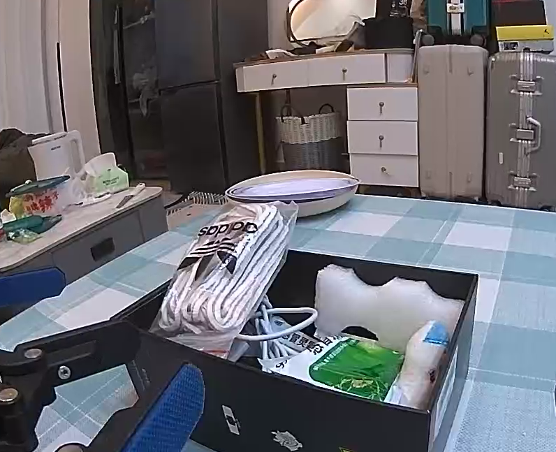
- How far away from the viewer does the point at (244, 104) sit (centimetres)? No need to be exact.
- 241 centimetres.
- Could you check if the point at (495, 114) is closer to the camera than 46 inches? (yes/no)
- No.
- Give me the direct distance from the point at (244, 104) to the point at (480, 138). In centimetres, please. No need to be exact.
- 133 centimetres.
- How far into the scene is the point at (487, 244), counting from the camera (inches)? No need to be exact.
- 17 inches.
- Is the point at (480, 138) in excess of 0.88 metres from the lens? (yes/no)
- Yes.
